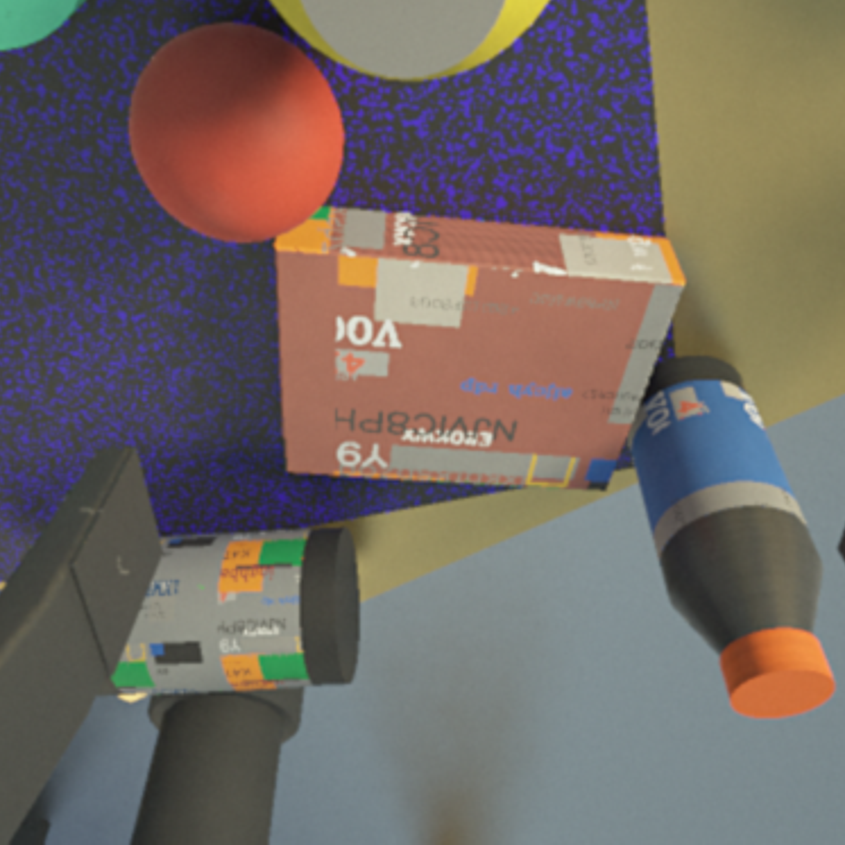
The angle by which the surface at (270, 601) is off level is 61 degrees.
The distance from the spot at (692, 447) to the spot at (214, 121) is 18.7 cm.
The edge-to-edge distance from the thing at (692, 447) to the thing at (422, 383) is 0.5 cm.
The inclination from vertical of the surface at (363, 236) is 0 degrees.
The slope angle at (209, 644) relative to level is 33 degrees.
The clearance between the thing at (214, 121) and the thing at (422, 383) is 0.8 cm.
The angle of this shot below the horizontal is 46 degrees.
